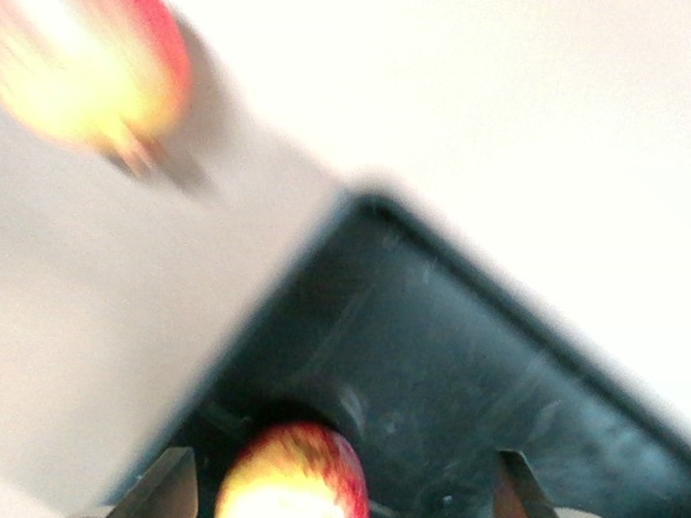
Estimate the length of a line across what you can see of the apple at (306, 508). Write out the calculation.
Real size ~ 7.1 cm
Edges: (214, 508), (369, 508)
Size in pixels = 369 - 214 = 155 px
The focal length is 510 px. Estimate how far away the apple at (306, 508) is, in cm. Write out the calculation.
Distance = focal length * real size / size in pixels = 510 * 7.1 / 155 = 23.4 cm
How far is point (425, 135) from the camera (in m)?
0.252
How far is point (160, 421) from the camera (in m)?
0.282
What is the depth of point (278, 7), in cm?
23.7
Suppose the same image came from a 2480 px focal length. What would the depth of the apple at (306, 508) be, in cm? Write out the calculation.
Distance = focal length * real size / size in pixels = 2480 * 7.1 / 155 = 113.6 cm
